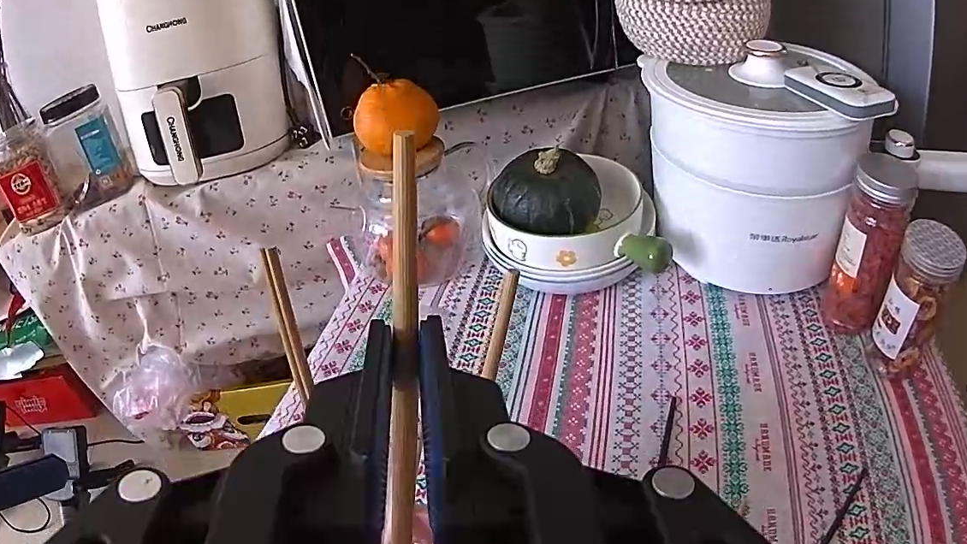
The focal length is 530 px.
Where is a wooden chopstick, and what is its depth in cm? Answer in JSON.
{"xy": [293, 346], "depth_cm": 22.3}
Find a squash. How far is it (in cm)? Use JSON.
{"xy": [545, 192], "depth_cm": 45.2}
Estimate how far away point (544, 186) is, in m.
0.455
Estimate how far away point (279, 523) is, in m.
0.061
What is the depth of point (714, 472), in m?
0.279
